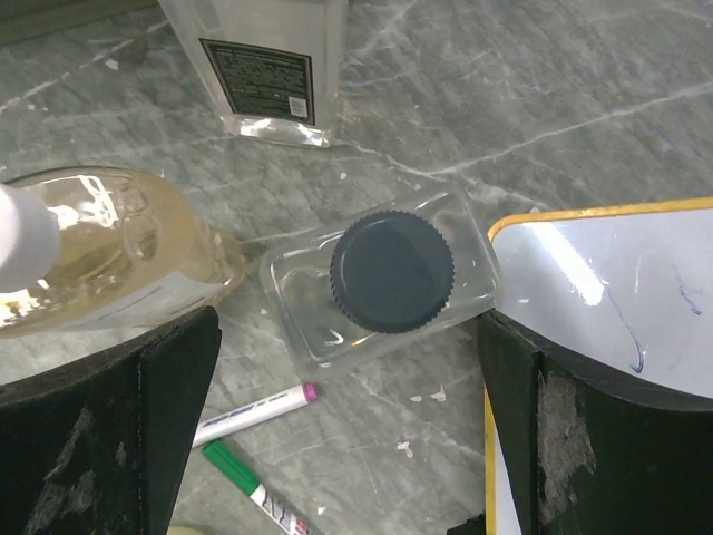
Taking depth into account, what's the distance between the surface at [152, 182] and the surface at [389, 366]?
[a] 27.6 centimeters
[b] 19.4 centimeters
b

depth check: the surface at [217, 146] vs the surface at [152, 182], which is farther
[a] the surface at [217, 146]
[b] the surface at [152, 182]
a

What depth would a depth sensor at the camera report for the surface at [348, 158]?
[a] 15.8 centimeters
[b] 4.1 centimeters
[c] 31.0 centimeters
[d] 8.0 centimeters
c

What's the depth of the surface at [140, 164] in this frame?
[a] 14.6 centimeters
[b] 3.5 centimeters
[c] 29.6 centimeters
[d] 7.2 centimeters
c

I'd like the distance from the camera to the surface at [389, 366].
[a] 123.8 centimeters
[b] 47.7 centimeters
[c] 29.7 centimeters
[d] 76.9 centimeters
c

Along the viewing direction, how far away is the surface at [280, 184]?
[a] 296.9 centimeters
[b] 30.3 centimeters
[c] 64.9 centimeters
[d] 138.8 centimeters
b

What's the as-the-crow-flies distance from the surface at [140, 164] to the surface at [280, 184]?
[a] 14.4 centimeters
[b] 6.3 centimeters
[c] 4.1 centimeters
[d] 9.5 centimeters
d

Find the distance between the surface at [64, 104] and the surface at [348, 158].
[a] 40.8 centimeters
[b] 19.7 centimeters
b

